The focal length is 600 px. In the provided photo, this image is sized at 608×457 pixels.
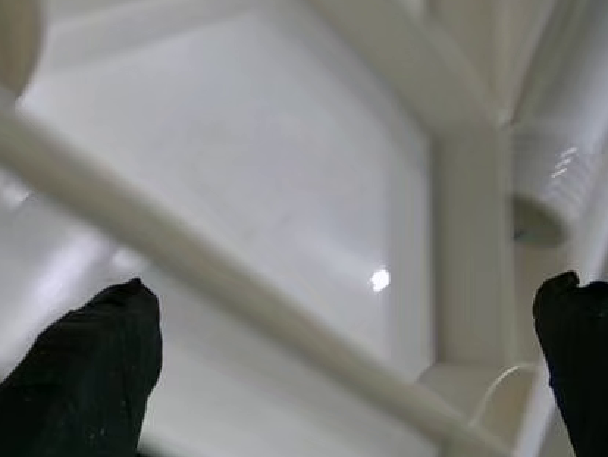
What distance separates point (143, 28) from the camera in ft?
0.558

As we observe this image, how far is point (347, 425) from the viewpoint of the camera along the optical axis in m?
0.191

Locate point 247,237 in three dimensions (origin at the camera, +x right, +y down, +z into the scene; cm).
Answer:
(-1.7, 0.3, 17.8)

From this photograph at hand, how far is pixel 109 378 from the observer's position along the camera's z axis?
78 millimetres

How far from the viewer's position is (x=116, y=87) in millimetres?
161

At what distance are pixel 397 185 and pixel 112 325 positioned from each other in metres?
0.162

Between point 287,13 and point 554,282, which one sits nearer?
point 554,282

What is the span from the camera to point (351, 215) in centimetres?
21.3

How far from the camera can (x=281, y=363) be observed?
0.581 ft

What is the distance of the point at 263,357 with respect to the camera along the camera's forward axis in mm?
173

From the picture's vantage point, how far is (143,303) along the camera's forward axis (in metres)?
0.096

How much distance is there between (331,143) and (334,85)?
2.3cm

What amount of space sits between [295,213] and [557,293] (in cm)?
10.7

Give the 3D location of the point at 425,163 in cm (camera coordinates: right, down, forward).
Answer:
(4.9, -2.6, 24.1)

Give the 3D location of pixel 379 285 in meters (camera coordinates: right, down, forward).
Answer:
(0.027, 0.021, 0.214)

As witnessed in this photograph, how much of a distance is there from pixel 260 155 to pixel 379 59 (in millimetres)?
73

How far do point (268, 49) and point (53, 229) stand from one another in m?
0.098

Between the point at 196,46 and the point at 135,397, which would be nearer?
the point at 135,397

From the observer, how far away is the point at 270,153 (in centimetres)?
19.4
